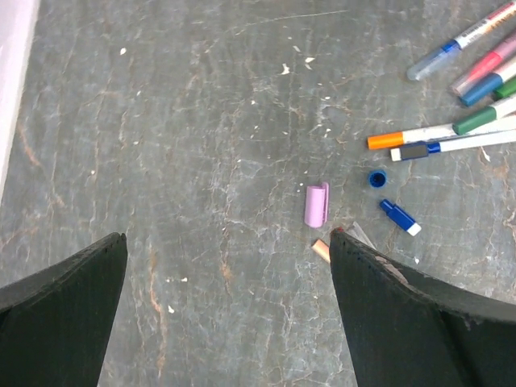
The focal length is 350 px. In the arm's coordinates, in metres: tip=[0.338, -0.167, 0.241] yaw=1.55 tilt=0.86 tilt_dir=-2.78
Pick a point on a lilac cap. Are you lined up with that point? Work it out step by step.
Lilac cap: pixel (317, 191)
Going straight down, the gripper lands at: (311, 192)
Offset right in the picture ≈ 0.005 m
Offset up in the picture ≈ 0.001 m
Picture right, in the arm's axes = (cos(yaw), sin(yaw)) = (cos(1.55), sin(1.55)) = (0.021, 1.000)
Picture up, in the arm's axes = (-sin(yaw), cos(yaw)) = (-1.000, 0.021)
Move = offset right * picture right + offset up * picture up = 0.005 * (0.021, 1.000) + 0.001 * (-1.000, 0.021) = (-0.001, 0.005) m
Target = tip + move = (0.338, -0.167) + (-0.001, 0.005) = (0.337, -0.162) m
Distance to move = sqrt((-0.001)^2 + 0.005^2) = 0.005 m
Lined up (within 0.02 m)? 0.005 < 0.02, so yes
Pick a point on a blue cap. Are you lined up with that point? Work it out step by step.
Blue cap: pixel (490, 82)
Going straight down, the gripper lands at: (311, 192)
Offset right in the picture ≈ 0.144 m
Offset up in the picture ≈ 0.096 m
Picture right, in the arm's axes = (cos(yaw), sin(yaw)) = (cos(1.55), sin(1.55)) = (0.021, 1.000)
Picture up, in the arm's axes = (-sin(yaw), cos(yaw)) = (-1.000, 0.021)
Move = offset right * picture right + offset up * picture up = 0.144 * (0.021, 1.000) + 0.096 * (-1.000, 0.021) = (-0.093, 0.146) m
Target = tip + move = (0.338, -0.167) + (-0.093, 0.146) = (0.245, -0.021) m
Distance to move = sqrt((-0.093)^2 + 0.146^2) = 0.173 m
Lined up (within 0.02 m)? 0.173 >= 0.02, so no
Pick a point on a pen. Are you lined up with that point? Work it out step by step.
Pen: pixel (433, 62)
Going straight down, the gripper lands at: (311, 192)
Offset right in the picture ≈ 0.101 m
Offset up in the picture ≈ 0.116 m
Picture right, in the arm's axes = (cos(yaw), sin(yaw)) = (cos(1.55), sin(1.55)) = (0.021, 1.000)
Picture up, in the arm's axes = (-sin(yaw), cos(yaw)) = (-1.000, 0.021)
Move = offset right * picture right + offset up * picture up = 0.101 * (0.021, 1.000) + 0.116 * (-1.000, 0.021) = (-0.114, 0.103) m
Target = tip + move = (0.338, -0.167) + (-0.114, 0.103) = (0.224, -0.064) m
Distance to move = sqrt((-0.114)^2 + 0.103^2) = 0.154 m
Lined up (within 0.02 m)? 0.154 >= 0.02, so no
